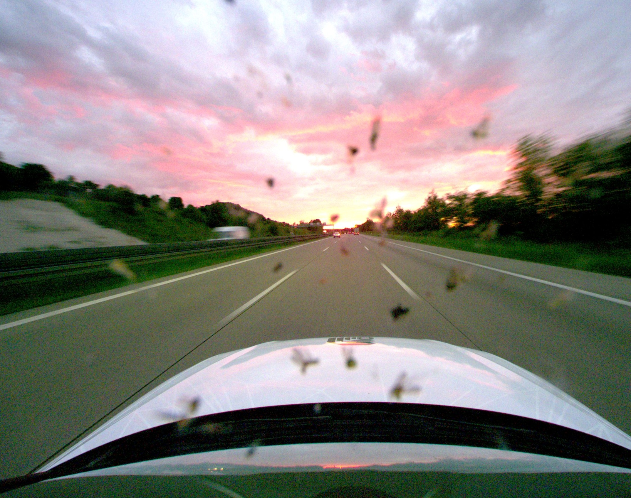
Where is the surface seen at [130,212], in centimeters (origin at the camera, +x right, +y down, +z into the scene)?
(-3759, -760, 6312)

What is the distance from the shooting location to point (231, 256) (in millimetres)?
18720

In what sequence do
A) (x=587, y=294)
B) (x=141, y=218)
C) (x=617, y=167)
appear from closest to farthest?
(x=587, y=294), (x=617, y=167), (x=141, y=218)

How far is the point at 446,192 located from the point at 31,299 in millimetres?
48070

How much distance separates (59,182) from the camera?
84.8 meters

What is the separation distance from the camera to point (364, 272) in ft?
34.6

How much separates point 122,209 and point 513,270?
70.4 metres

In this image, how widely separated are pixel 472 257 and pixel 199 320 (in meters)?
14.0

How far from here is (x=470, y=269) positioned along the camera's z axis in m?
10.4

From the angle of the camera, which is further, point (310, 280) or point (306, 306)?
point (310, 280)

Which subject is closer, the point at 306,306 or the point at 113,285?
the point at 306,306

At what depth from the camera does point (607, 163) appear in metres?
15.9

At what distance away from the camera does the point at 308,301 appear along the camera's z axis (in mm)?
6466

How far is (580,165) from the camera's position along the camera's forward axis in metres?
17.7

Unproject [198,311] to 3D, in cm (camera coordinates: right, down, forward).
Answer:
(-227, 120, 604)

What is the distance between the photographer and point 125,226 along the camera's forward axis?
55.4 meters

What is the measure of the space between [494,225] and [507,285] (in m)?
29.2

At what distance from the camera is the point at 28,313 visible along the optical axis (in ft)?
21.3

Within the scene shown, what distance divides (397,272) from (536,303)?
5.16 metres

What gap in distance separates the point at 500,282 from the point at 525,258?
770 cm

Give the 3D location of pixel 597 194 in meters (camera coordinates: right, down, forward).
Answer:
(18.92, -3.54, 16.87)

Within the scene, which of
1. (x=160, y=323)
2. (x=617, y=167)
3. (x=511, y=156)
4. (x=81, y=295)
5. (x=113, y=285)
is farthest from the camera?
(x=511, y=156)

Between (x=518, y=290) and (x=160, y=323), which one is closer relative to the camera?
(x=160, y=323)
